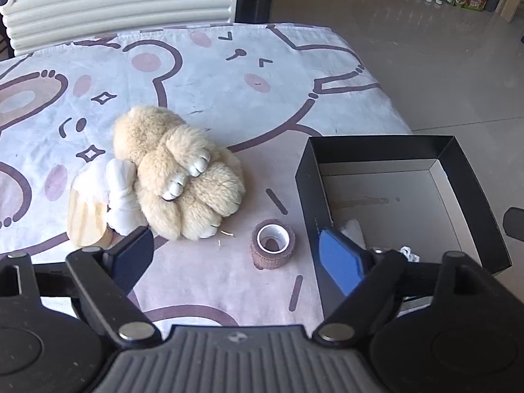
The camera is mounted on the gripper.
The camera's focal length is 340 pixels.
Counting the beige plush toy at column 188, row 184 and the tape roll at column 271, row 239, how many lie further left in the image than the tape roll: none or one? Answer: one
For the shortest reach from an image edge to the bear-print cloth at column 39, row 114, should the arm enter from the left or right edge? Answer: left
If this photo were flipped top-to-bottom, would the tape roll appear to the right or left of the beige plush toy? Answer: right
